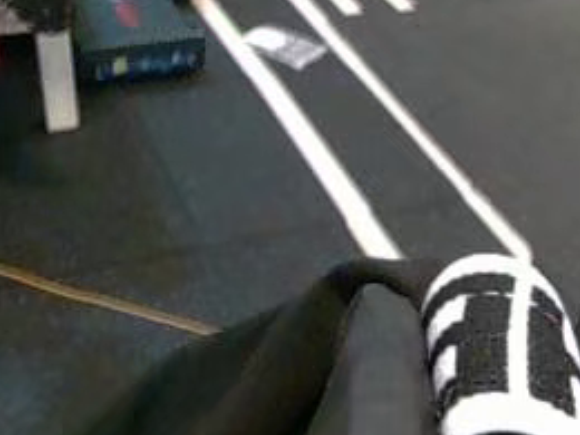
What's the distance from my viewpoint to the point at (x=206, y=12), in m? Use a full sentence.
The z-distance from the camera to the point at (x=206, y=12) is 1.769 metres.
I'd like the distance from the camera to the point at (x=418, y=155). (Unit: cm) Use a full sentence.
From the lens, the point at (x=418, y=155) is about 146.3 centimetres away.
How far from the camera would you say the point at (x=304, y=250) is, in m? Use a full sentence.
The point at (x=304, y=250) lies at roughly 1.257 metres from the camera.
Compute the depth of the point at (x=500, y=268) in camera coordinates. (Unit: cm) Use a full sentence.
The camera is separated from the point at (x=500, y=268) by 9.8 centimetres.
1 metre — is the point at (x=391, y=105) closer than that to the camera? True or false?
False.
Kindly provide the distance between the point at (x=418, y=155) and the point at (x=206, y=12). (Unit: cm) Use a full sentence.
A string stretched from the point at (x=418, y=155) to the point at (x=206, y=12) would measure 56.7 centimetres.
